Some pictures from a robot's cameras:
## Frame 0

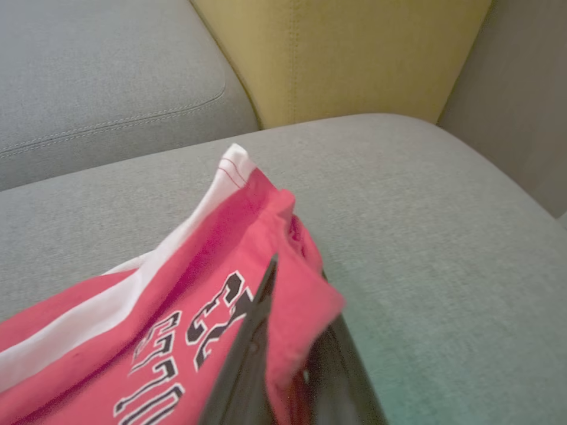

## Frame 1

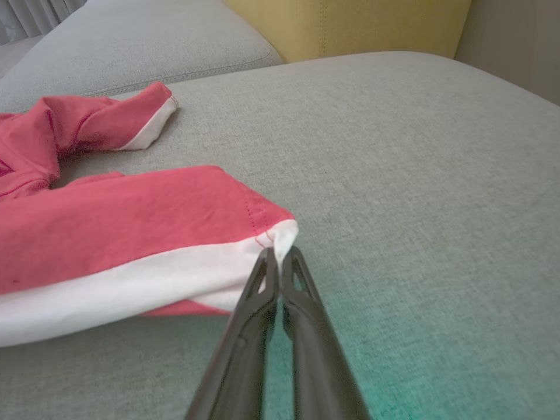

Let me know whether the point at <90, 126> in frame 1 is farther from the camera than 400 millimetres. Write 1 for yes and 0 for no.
0
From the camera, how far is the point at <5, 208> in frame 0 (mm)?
about 224 millimetres
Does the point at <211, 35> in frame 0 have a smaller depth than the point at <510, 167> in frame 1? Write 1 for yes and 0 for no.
0
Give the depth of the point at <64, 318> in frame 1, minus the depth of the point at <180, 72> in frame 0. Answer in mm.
-316 millimetres
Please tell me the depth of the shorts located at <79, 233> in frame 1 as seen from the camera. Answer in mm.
about 114 millimetres
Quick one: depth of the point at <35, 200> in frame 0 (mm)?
about 228 millimetres
